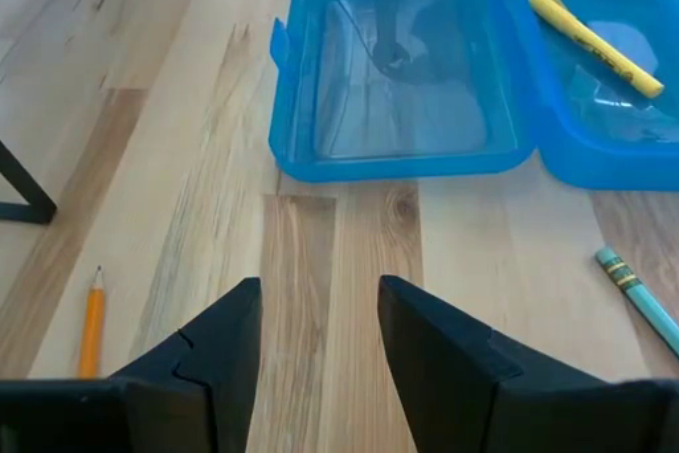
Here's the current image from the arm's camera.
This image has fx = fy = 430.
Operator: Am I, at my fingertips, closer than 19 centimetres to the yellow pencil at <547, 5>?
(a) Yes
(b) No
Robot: (b)
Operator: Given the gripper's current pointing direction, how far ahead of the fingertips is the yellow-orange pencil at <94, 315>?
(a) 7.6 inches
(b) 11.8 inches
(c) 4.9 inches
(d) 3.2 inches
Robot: (d)
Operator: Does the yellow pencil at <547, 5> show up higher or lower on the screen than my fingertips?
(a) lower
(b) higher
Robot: (b)
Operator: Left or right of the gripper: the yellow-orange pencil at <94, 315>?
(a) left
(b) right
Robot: (a)
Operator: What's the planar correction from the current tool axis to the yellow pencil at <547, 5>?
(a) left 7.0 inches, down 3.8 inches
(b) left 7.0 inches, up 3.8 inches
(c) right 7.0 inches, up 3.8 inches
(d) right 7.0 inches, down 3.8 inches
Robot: (c)
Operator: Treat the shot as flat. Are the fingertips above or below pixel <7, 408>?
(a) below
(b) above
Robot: (b)
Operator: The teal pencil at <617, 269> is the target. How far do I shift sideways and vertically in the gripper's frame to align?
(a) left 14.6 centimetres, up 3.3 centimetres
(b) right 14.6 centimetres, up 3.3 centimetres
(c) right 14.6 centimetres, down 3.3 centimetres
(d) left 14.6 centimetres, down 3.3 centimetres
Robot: (c)
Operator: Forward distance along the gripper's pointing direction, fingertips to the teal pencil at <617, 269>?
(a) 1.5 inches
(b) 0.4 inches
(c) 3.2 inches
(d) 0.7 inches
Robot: (c)
